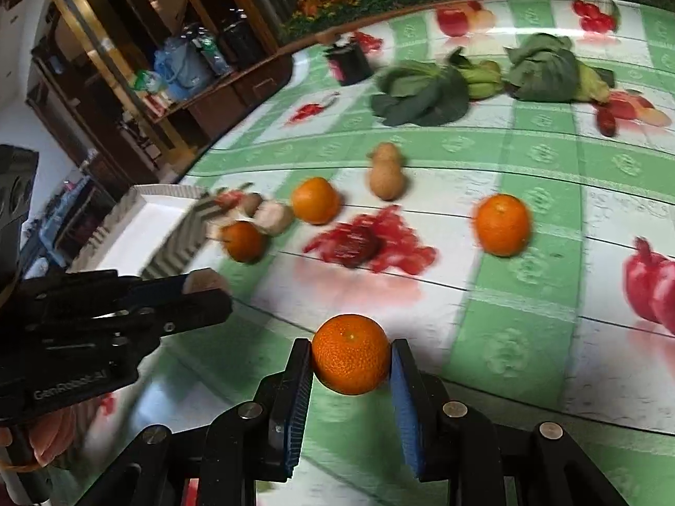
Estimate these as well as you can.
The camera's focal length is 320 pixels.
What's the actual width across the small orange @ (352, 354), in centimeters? That'd be about 2.8cm.
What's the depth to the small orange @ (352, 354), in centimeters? Its depth is about 10.6cm.
